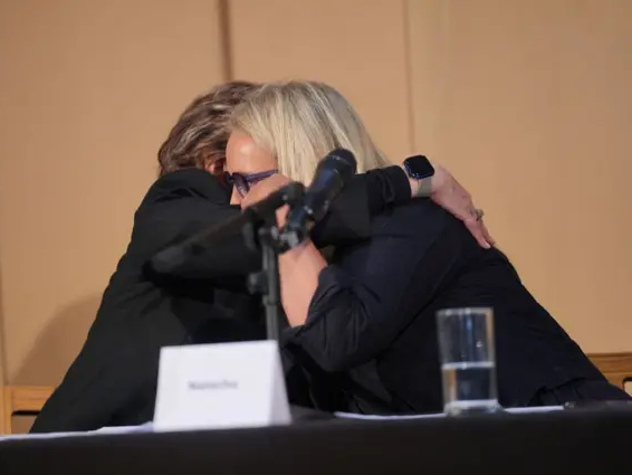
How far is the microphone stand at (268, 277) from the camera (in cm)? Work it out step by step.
Endpoints: (293, 182), (268, 339)
Actual size ≈ 20.3 cm
Apparent size = √((293 − 268)² + (339 − 182)²) = 159 px
Focal length ≈ 5120 px
Depth = focal length × actual size / apparent size = 5120 × 20.3 / 159 = 653.7 cm
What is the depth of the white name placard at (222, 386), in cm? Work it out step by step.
Endpoints: (157, 388), (285, 382)
Actual size ≈ 16.0 cm
Apparent size = √((285 − 157)² + (388 − 382)²) = 128 px
Depth = focal length × actual size / apparent size = 5120 × 16.0 / 128 = 640.0 cm
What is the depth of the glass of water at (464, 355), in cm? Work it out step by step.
Endpoints: (465, 307), (473, 413)
Actual size ≈ 13.5 cm
Apparent size = √((473 − 465)² + (413 − 307)²) = 106 px
Depth = focal length × actual size / apparent size = 5120 × 13.5 / 106 = 652.1 cm
